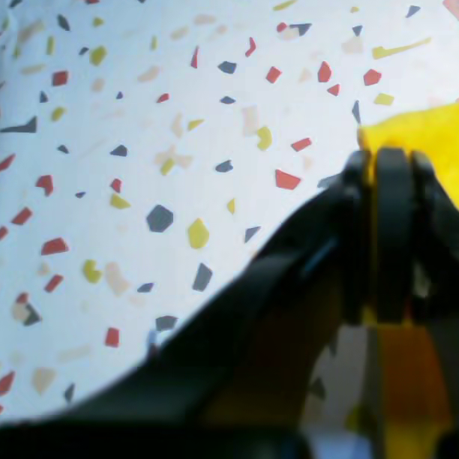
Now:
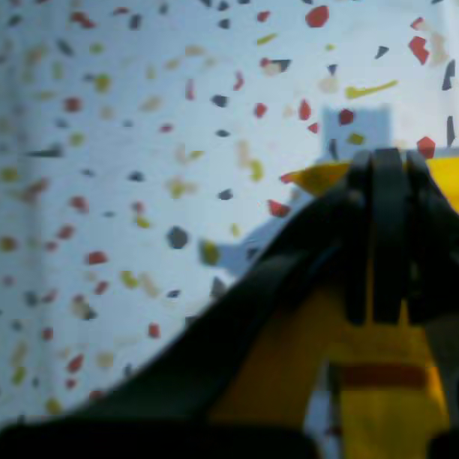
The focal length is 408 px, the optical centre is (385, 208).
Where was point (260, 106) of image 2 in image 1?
[274, 70]
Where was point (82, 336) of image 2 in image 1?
[19, 346]
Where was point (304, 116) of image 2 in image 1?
[323, 79]
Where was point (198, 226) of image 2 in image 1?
[186, 203]
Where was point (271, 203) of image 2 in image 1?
[278, 174]
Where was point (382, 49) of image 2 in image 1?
[413, 8]
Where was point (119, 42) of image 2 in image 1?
[123, 15]
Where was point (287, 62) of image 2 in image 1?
[307, 26]
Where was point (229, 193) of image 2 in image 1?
[228, 164]
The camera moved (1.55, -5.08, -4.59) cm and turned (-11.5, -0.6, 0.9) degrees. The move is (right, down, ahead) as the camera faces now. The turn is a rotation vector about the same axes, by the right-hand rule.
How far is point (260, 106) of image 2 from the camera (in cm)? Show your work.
In image 1: (274, 70)
Lens distortion: small
Without the rotation = (274, 70) rotated by (11.5, 0.6, -0.9) degrees = (265, -27)
Disparity in y = -27 - 106 = -133 px
Pixels from centre = -27 - 208 = -235 px
Depth = (focal length × move down - pixels from centre × move ahead) / disparity = (408 × (-5.08) - (-235) × (-4.59)) / (-133) = (-2072.64 - 1078.65) / (-133) = -3151.29 / (-133) = 23.7 cm
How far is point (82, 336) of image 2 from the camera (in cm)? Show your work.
In image 1: (19, 346)
Lens distortion: too large to triangulate
Depth by eye ≈ 25.0 cm
